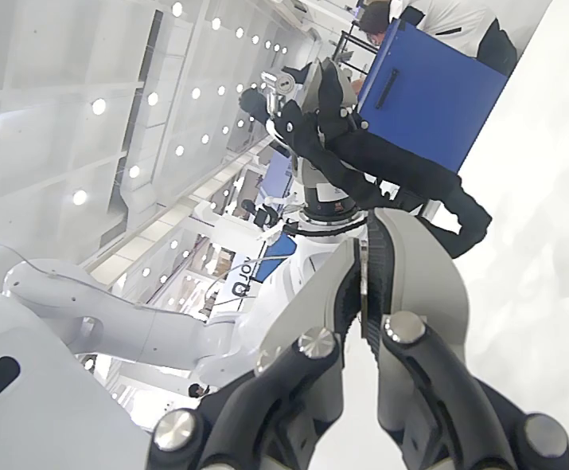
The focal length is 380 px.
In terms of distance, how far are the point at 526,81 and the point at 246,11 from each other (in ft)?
23.615

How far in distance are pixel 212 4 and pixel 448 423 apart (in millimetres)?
7748

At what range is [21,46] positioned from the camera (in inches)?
170.62

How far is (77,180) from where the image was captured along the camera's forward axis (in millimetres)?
5729

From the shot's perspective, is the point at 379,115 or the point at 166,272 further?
the point at 166,272

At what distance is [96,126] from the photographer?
5.668 meters

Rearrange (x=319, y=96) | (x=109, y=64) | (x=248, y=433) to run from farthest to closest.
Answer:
(x=109, y=64), (x=319, y=96), (x=248, y=433)

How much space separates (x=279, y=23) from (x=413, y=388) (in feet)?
25.418

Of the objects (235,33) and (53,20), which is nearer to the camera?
(53,20)

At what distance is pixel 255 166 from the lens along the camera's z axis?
6670 millimetres

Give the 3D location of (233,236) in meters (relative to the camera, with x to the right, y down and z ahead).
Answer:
(-0.711, 0.031, 5.990)

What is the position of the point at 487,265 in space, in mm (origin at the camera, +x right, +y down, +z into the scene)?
(287, 44, 502)

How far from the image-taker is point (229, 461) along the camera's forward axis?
0.071m

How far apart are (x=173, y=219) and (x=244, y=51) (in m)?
3.200

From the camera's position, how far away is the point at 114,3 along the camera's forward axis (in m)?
5.183

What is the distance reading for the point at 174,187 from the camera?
732.6 cm

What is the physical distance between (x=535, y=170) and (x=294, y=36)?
7.321m

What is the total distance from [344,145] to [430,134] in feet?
3.375

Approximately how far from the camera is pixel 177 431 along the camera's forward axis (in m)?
0.081

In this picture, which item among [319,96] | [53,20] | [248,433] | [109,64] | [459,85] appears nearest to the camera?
[248,433]

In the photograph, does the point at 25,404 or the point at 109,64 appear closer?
the point at 25,404

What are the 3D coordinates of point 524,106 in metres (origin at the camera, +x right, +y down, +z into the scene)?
(0.400, -0.215, 0.586)

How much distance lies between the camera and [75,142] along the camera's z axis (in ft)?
17.901
